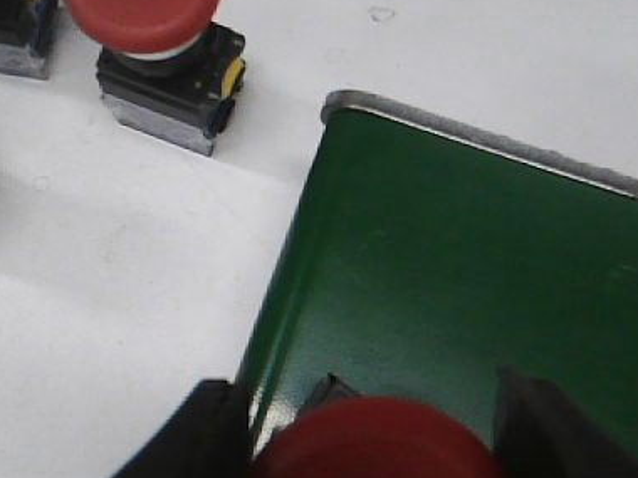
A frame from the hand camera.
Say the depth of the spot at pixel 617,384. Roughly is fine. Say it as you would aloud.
seven inches
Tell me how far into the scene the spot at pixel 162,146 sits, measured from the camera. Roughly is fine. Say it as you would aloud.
eleven inches
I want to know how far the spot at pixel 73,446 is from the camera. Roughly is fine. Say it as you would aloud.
ten inches
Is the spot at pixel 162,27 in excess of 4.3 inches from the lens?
yes
